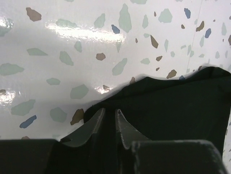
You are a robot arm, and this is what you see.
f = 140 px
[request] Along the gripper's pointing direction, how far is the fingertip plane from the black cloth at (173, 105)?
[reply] 3.6 cm
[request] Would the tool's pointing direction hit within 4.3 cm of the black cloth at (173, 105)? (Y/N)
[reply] N
